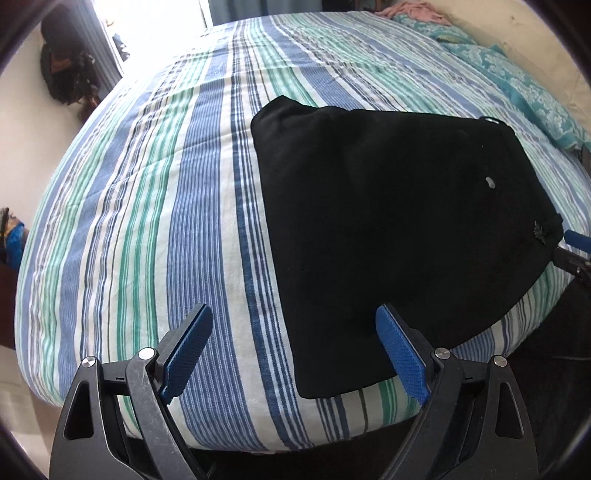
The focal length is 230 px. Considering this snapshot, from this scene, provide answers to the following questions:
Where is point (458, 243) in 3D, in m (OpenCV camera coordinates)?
(0.119, 0.000, 0.132)

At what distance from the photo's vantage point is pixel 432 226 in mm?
137

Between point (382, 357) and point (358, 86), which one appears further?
point (358, 86)

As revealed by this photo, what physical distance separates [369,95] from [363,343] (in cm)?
36.2

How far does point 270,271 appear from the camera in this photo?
0.16 m

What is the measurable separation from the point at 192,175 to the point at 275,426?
0.799 ft

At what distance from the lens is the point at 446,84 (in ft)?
1.19

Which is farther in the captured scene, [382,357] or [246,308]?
[246,308]

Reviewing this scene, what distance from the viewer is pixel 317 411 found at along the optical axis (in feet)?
0.38

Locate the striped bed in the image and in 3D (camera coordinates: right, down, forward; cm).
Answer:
[147,221], at (-15.0, -2.3, 19.9)

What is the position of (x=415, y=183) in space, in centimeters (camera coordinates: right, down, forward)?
(8.9, -4.4, 14.5)

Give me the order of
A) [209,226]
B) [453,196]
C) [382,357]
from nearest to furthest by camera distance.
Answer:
[382,357]
[453,196]
[209,226]

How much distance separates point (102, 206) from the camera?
0.745 feet

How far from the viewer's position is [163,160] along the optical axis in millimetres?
250

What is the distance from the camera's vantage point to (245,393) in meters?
0.12

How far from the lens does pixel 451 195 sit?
0.14 m

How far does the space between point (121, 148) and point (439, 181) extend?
461 millimetres

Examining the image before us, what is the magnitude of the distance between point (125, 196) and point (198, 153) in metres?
0.11
